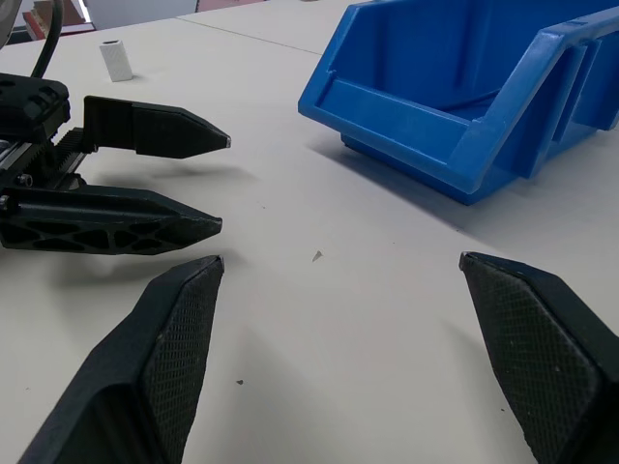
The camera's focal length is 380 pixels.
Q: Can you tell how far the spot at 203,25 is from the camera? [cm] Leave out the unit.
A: 57.2
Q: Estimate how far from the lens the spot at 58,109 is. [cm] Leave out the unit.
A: 16.3
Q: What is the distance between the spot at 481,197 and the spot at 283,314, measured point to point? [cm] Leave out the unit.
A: 11.6
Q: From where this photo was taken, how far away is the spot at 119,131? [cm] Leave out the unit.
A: 20.5
